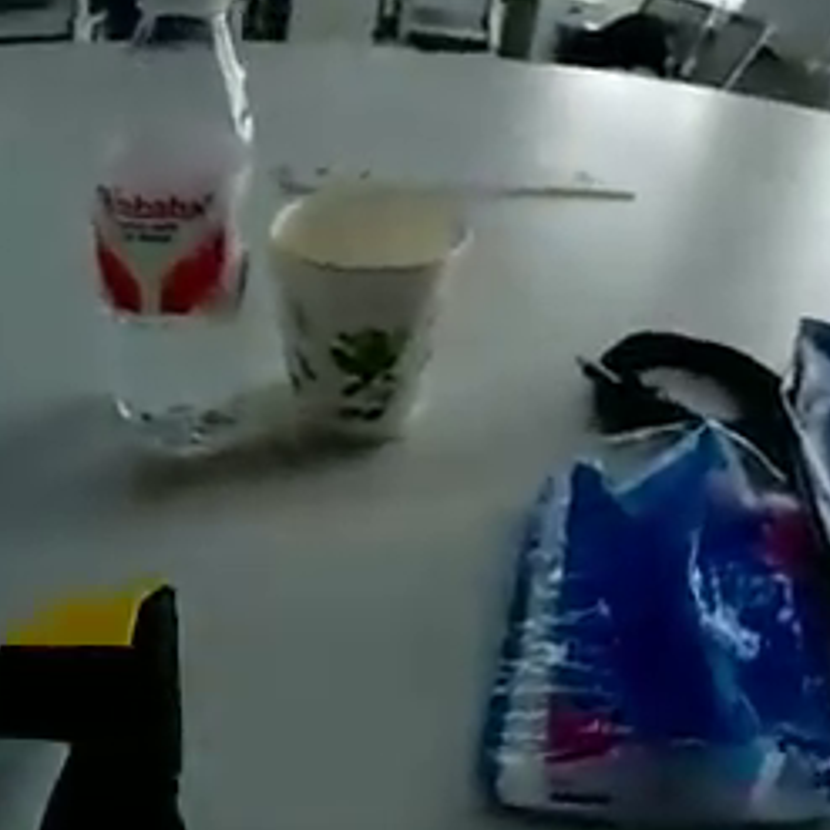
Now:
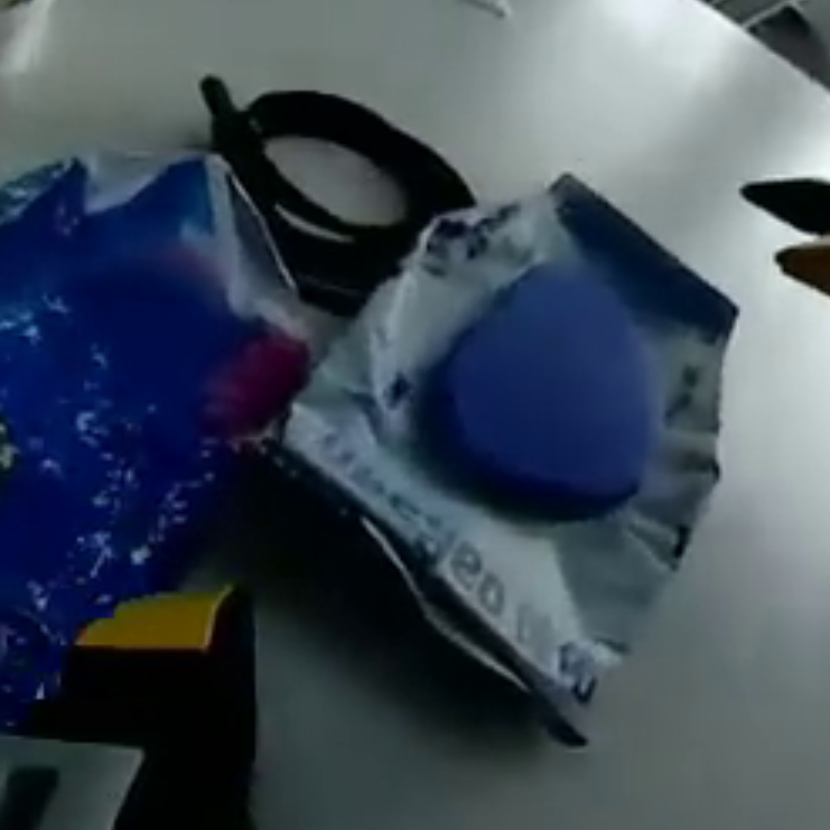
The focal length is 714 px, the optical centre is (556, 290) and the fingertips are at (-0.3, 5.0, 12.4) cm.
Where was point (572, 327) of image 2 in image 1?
out of view
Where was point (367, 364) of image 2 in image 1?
out of view
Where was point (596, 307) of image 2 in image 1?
out of view
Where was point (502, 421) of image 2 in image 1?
out of view
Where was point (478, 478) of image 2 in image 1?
out of view
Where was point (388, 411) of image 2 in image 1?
out of view
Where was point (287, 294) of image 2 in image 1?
[778, 483]
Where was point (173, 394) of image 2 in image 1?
[753, 577]
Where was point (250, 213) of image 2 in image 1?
[745, 446]
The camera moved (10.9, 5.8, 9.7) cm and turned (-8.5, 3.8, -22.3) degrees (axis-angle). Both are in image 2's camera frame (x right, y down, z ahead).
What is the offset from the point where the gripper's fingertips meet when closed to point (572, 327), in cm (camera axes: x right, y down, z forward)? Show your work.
Same point in image 1: out of view, so can't triangulate
Estimated depth ≈ 24.9 cm
Right of the camera = (x - centre x) · depth / focal length = (572 - 556) · 24.9 / 714 = 0.6 cm
Down from the camera = (y - centre y) · depth / focal length = (327 - 290) · 24.9 / 714 = 1.3 cm
Offset = (right, down, depth) - fingertips = (0.6, 1.3, 24.9) - (-0.3, 5.0, 12.4) = (0.9, -3.7, 12.5) cm
Between the fingers? no
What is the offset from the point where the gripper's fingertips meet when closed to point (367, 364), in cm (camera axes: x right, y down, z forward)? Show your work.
Same point in image 1: out of view, so can't triangulate
Estimated depth ≈ 17.9 cm
Right of the camera ≈ -4.9 cm
Down from the camera ≈ 1.9 cm
Offset = (right, down, depth) - fingertips = (-4.9, 1.9, 17.9) - (-0.3, 5.0, 12.4) = (-4.6, -3.1, 5.5) cm
Between the fingers? no
